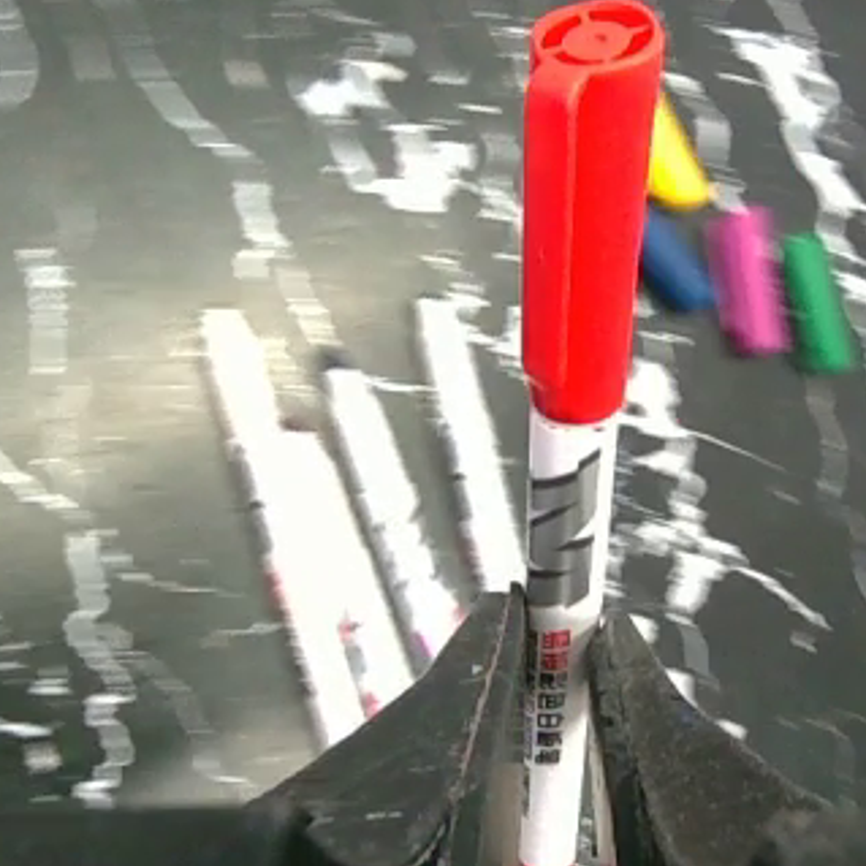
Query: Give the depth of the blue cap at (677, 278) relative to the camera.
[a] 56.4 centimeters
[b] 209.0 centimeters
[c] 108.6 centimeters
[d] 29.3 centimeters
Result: [d] 29.3 centimeters
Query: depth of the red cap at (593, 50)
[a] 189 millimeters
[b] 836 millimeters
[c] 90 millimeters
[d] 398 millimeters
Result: [c] 90 millimeters
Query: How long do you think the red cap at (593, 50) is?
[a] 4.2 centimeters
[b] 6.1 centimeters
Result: [a] 4.2 centimeters
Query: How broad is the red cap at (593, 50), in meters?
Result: 0.011 meters
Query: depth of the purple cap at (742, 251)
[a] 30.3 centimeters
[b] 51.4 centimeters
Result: [a] 30.3 centimeters
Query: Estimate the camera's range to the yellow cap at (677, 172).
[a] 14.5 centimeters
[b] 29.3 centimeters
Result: [b] 29.3 centimeters
